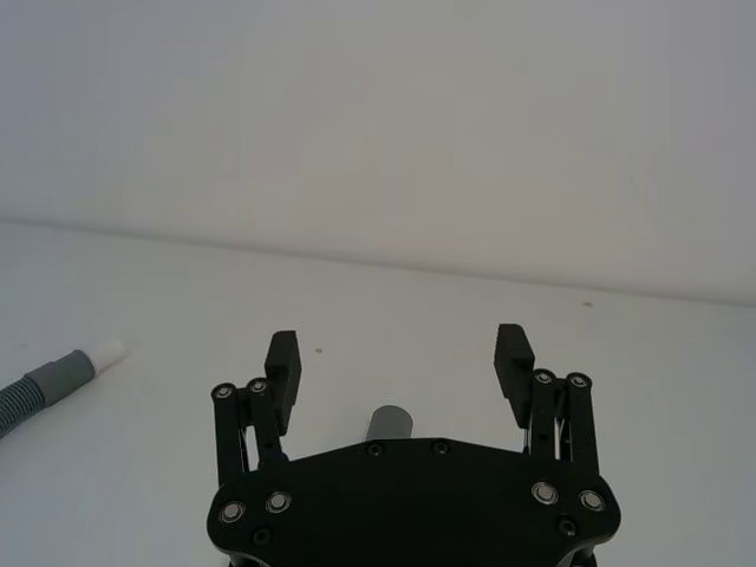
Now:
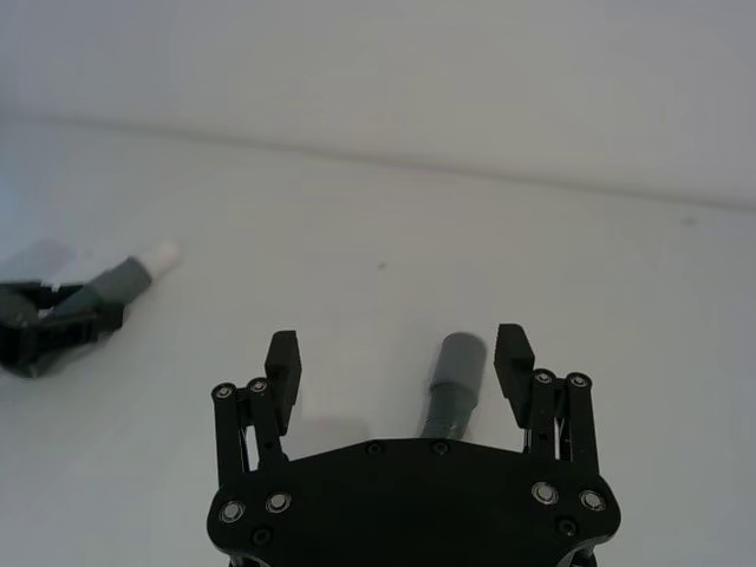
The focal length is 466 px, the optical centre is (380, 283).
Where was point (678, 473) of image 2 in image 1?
hidden
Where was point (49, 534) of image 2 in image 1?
out of view
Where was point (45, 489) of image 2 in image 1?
out of view
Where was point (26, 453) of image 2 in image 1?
out of view
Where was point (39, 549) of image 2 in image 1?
out of view
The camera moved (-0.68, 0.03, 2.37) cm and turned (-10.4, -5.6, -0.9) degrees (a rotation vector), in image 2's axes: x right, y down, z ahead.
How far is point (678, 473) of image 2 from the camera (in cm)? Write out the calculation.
Same point in image 1: hidden, so can't triangulate
Estimated depth: about 24.9 cm
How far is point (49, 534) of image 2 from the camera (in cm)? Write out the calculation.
Same point in image 1: out of view, so can't triangulate
Estimated depth: about 23.3 cm
